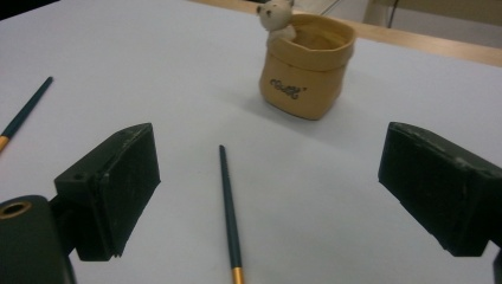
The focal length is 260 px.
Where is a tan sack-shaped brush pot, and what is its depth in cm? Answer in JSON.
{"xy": [306, 62], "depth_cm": 21.5}
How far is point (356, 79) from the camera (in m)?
0.307
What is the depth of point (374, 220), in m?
0.185
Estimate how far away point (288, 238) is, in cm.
18.0
